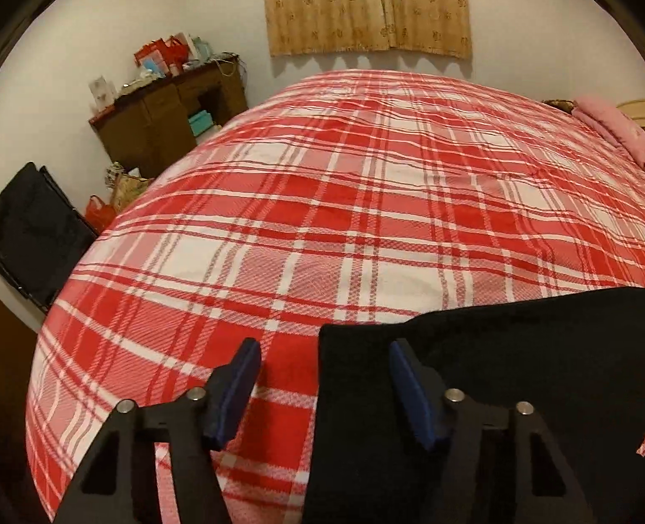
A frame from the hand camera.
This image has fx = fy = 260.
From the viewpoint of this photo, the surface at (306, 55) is 155.6 cm away.
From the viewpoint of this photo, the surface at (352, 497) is 7.2 cm away.
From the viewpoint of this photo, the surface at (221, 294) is 15.8 cm away.
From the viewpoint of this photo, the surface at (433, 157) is 27.9 cm away.
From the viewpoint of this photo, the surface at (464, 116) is 41.0 cm away.
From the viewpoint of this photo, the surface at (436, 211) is 20.9 cm away.
